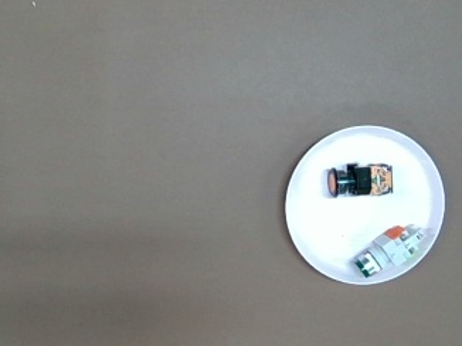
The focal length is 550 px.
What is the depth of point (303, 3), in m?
0.626
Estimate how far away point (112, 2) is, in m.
0.624
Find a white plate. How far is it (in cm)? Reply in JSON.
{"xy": [332, 229], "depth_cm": 64.9}
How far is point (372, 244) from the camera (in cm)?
65.1
